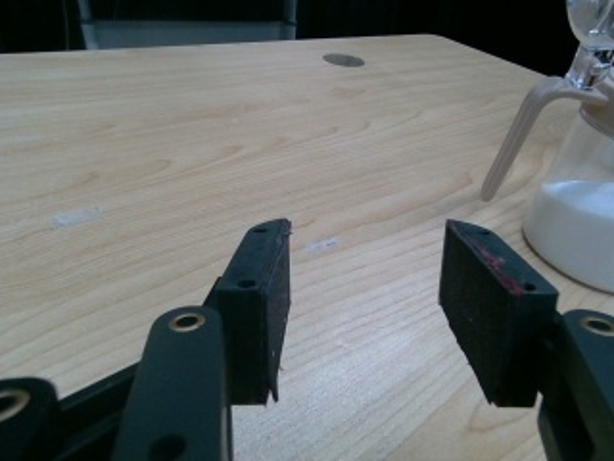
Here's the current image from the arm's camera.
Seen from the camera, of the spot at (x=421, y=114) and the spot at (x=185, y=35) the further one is the spot at (x=185, y=35).
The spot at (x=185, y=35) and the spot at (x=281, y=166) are 1.497 metres apart.
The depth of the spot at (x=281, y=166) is 0.277 metres.
